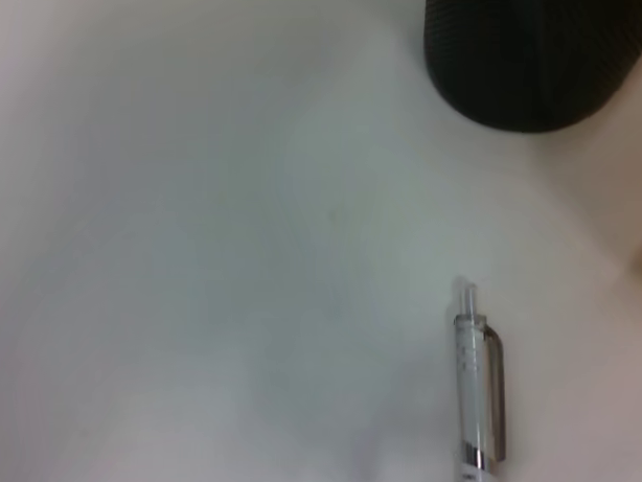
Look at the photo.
(1) If you stretched a string from the spot at <167, 322> straight to the spot at <190, 461>, how long would it be in m? Tell me briefly.
Solution: About 0.052 meters.
(2) The spot at <438, 326> is less than 0.14 meters from camera, true? Answer yes or no.
Solution: No
(3) From this vantage point, how far off is the spot at <380, 76> in m? Answer in a sentence.
Solution: The camera is 0.259 meters from the spot at <380, 76>.
(4) Where along the depth axis is the spot at <158, 358>, counting from the camera in m? Tell me briefly.
Solution: About 0.243 meters from the camera.
(5) Depth reading at the spot at <190, 461> in m? Tell me briefly.
Solution: Estimated at 0.232 meters.
(6) Looking at this photo, what's the depth of the spot at <302, 342> in m? Answer in a sentence.
Solution: That's 0.237 meters.
